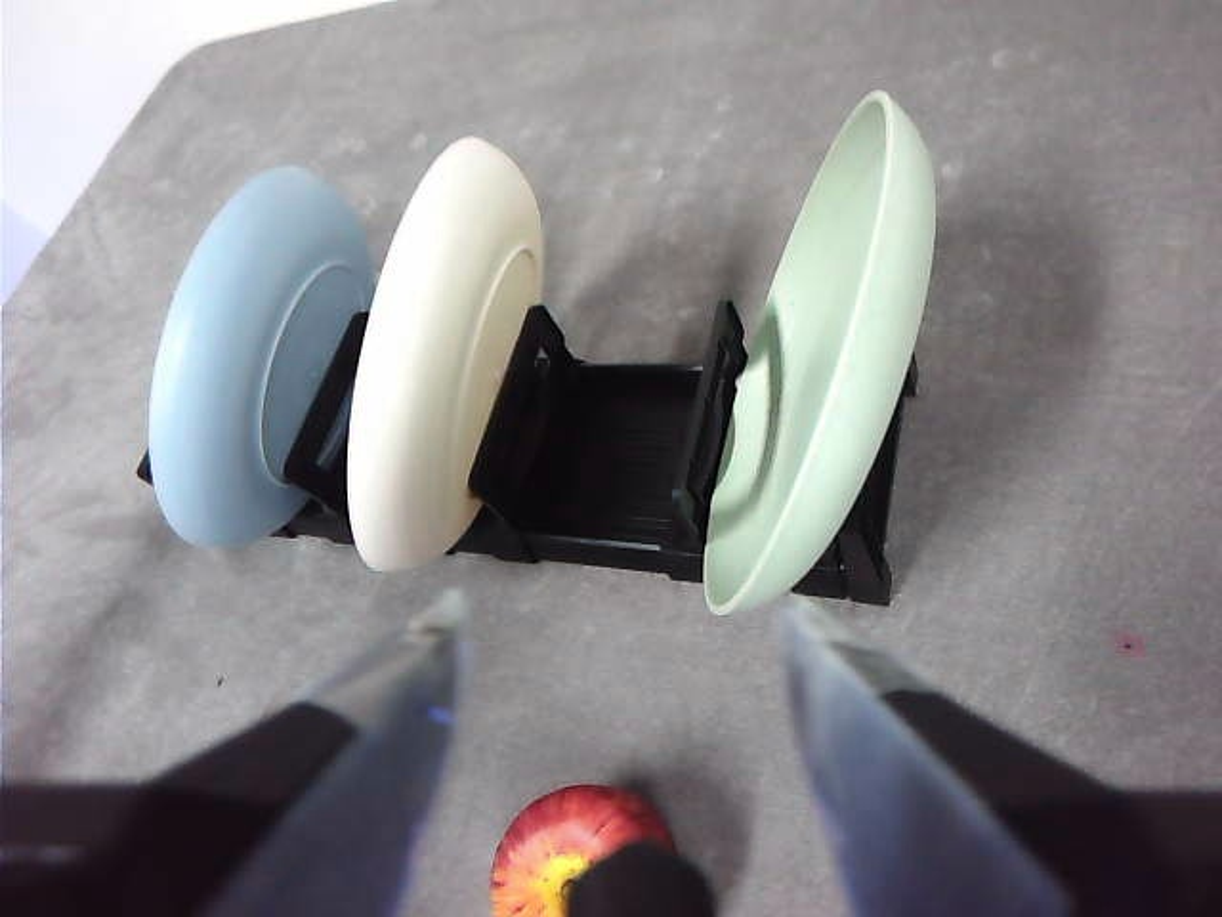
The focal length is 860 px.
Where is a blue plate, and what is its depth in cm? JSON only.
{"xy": [277, 276], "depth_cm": 38.1}
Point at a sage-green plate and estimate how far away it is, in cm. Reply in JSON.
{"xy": [854, 363], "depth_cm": 23.6}
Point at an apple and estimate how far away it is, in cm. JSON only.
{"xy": [575, 826], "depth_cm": 30.5}
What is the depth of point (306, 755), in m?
0.084
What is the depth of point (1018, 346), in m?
0.397
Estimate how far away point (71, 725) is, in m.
0.509
